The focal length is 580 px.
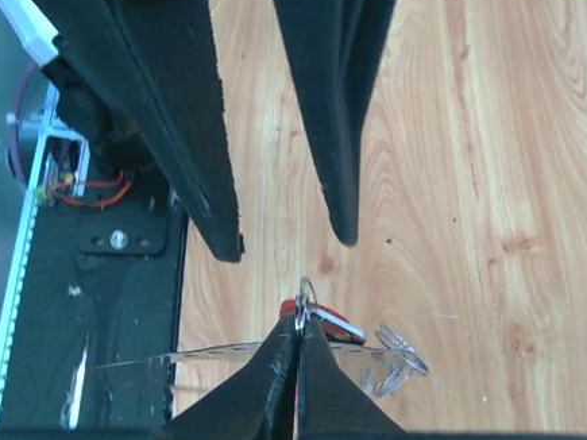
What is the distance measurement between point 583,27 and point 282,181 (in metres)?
0.37

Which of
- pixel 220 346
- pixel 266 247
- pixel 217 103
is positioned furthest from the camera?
pixel 266 247

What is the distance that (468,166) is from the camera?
20.69 inches

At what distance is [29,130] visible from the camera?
1.704 feet

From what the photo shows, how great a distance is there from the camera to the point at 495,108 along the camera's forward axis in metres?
0.56

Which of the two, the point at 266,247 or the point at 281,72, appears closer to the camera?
the point at 266,247

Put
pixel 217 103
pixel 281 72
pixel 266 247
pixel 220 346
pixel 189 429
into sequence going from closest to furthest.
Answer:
1. pixel 189 429
2. pixel 217 103
3. pixel 220 346
4. pixel 266 247
5. pixel 281 72

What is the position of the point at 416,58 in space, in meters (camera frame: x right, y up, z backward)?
(0.122, 0.158, -0.578)

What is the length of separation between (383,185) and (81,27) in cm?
41.6

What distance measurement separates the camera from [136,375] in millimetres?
430

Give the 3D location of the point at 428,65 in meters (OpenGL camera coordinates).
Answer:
(0.134, 0.151, -0.575)

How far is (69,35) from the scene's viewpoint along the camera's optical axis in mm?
116

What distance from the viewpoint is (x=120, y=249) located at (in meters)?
0.47

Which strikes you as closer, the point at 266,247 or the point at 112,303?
the point at 112,303

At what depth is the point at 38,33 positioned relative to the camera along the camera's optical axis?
36.9 cm

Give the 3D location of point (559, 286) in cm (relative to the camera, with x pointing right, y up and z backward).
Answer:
(22.5, -5.7, -47.7)

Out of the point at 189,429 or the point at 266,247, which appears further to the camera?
the point at 266,247

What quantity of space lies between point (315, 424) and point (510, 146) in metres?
0.51

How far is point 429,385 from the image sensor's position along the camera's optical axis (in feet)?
1.43

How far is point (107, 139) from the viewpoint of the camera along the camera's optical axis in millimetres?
417

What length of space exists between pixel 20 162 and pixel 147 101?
433 mm

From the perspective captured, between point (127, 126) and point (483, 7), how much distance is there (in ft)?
1.35

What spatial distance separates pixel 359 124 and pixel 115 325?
0.36m
